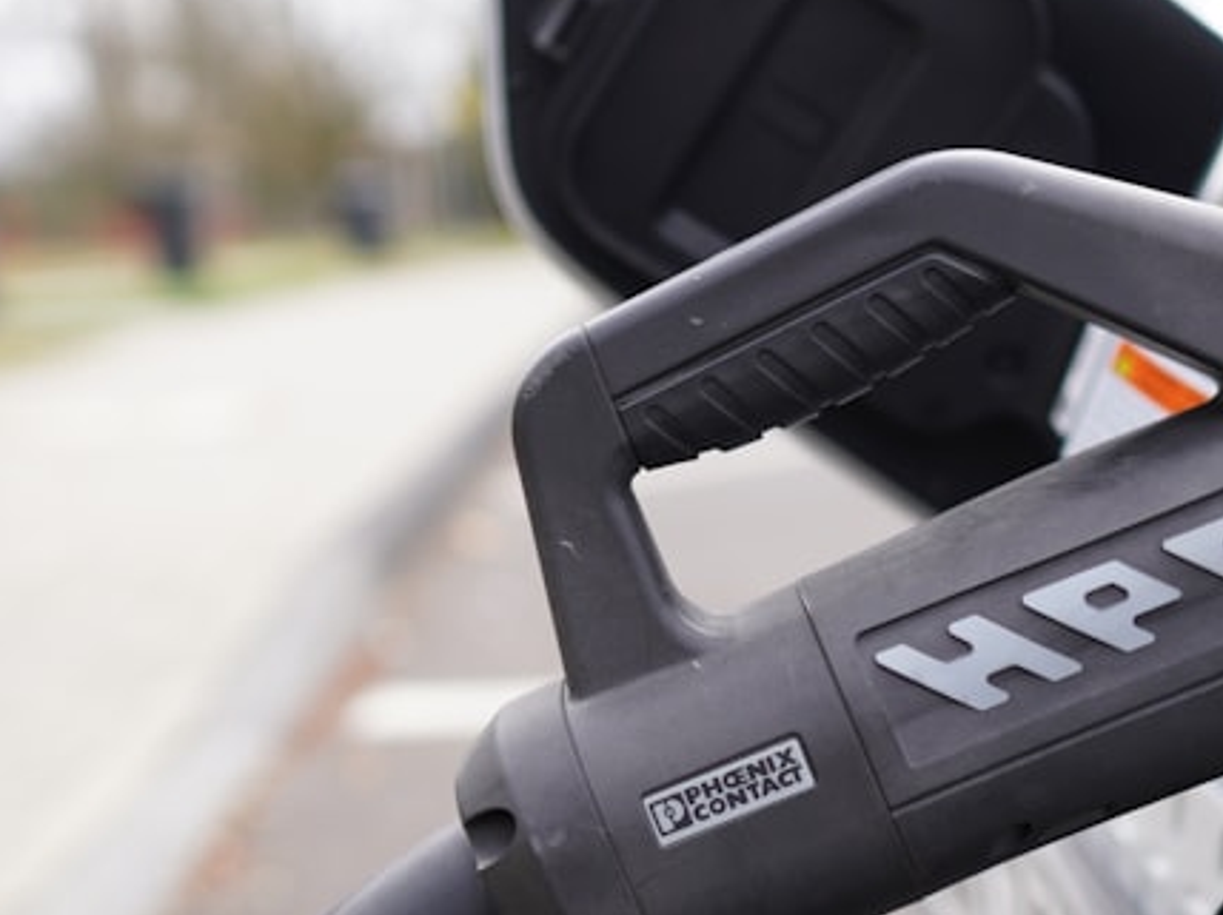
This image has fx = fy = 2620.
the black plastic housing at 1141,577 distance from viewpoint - 0.507 m
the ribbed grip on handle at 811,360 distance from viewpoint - 0.524 m
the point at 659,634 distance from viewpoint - 0.529 m
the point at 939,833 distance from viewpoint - 0.513 m
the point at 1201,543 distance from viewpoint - 0.507 m
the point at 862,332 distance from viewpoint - 0.521 m
